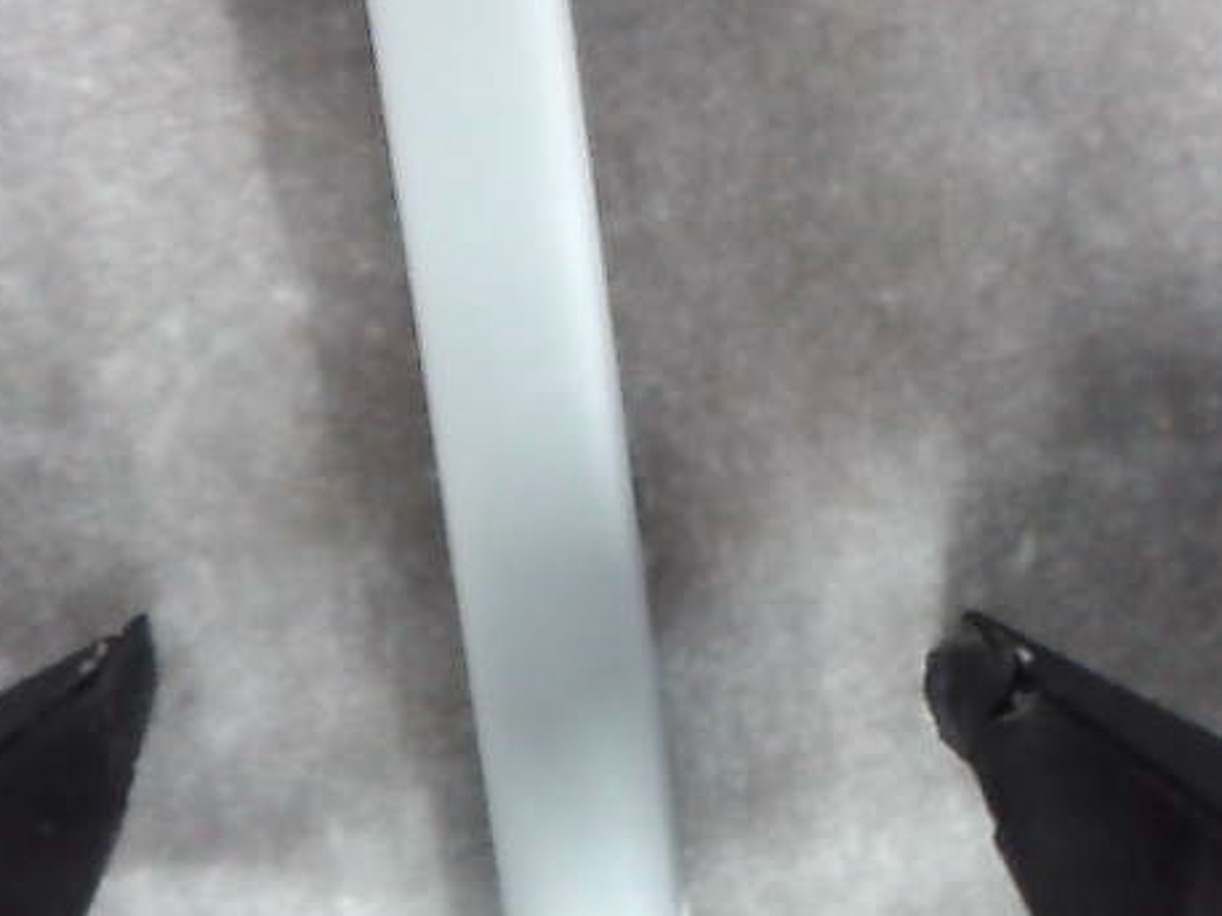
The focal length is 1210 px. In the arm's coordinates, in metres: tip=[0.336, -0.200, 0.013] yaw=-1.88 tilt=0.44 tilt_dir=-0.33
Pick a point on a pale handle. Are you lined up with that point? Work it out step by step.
Pale handle: at (507, 443)
Going straight down, the gripper lands at: (554, 659)
Gap right in the picture ≈ -0.005 m
Gap up in the picture ≈ 0.023 m
Picture right, in the arm's axes = (cos(yaw), sin(yaw)) = (cos(-1.88), sin(-1.88)) = (-0.304, -0.953)
Picture up, in the arm's axes = (-sin(yaw), cos(yaw)) = (0.953, -0.304)
Move = gap right * picture right + gap up * picture up = -0.005 * (-0.304, -0.953) + 0.023 * (0.953, -0.304) = (0.023, -0.002) m
Target = tip + move = (0.336, -0.200) + (0.023, -0.002) = (0.359, -0.202) m
Length of the move = sqrt(0.023^2 + (-0.002)^2) = 0.023 m
Lined up (within 0.02 m)? 0.023 >= 0.02, so no
